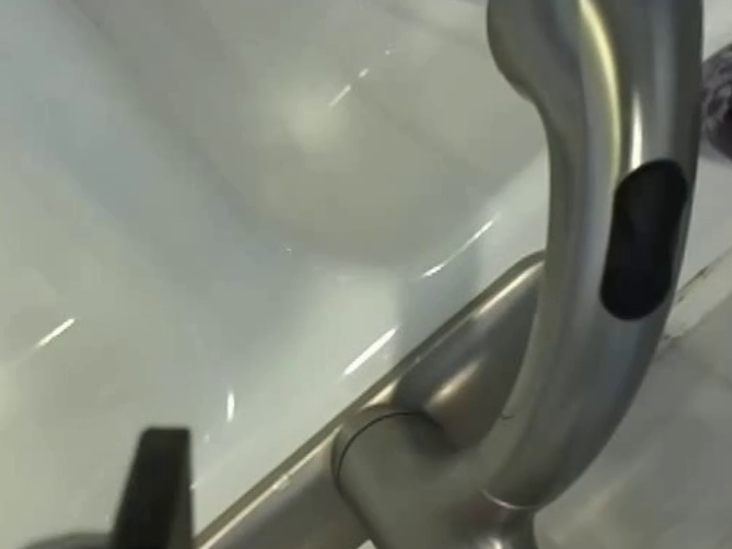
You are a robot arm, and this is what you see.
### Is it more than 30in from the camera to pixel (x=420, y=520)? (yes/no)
no

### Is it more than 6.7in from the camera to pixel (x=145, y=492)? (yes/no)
no

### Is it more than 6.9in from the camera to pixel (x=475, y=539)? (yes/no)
yes

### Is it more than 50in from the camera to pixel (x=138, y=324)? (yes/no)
no

